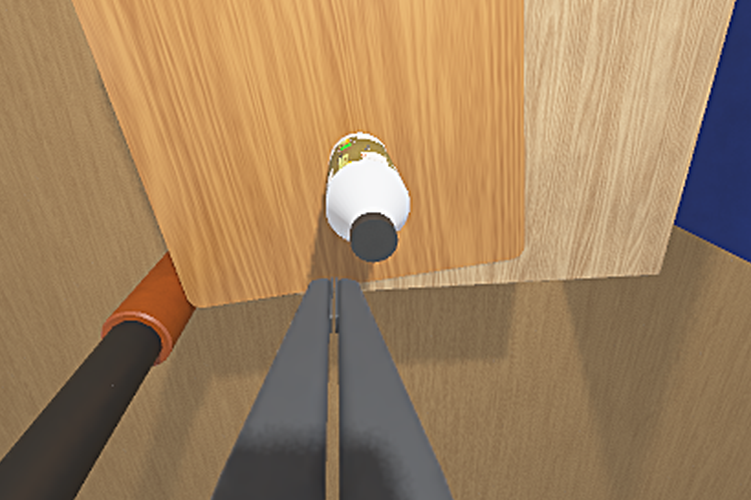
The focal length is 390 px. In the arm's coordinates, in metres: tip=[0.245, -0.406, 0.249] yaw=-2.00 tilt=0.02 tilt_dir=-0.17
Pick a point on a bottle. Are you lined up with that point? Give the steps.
Bottle: pixel (365, 196)
Spot straight below the gripper: (337, 127)
Gap right in the image ≈ 0.020 m
Gap up in the image ≈ -0.020 m
Image right, in the arm's axes = (cos(yaw), sin(yaw)) = (cos(-2.00), sin(-2.00)) = (-0.416, -0.909)
Image up, in the arm's axes = (-sin(yaw), cos(yaw)) = (0.909, -0.416)
Move = gap right × image right + gap up × image up = 0.020 × (-0.416, -0.909) + (-0.020) × (0.909, -0.416) = (-0.027, -0.010) m
New position = tip + move = (0.245, -0.406) + (-0.027, -0.010) = (0.218, -0.416) m
Distance to move = √((-0.027)² + (-0.010)²) = 0.029 m
Lined up (within 0.02 m)? 0.029 ≥ 0.02, so no
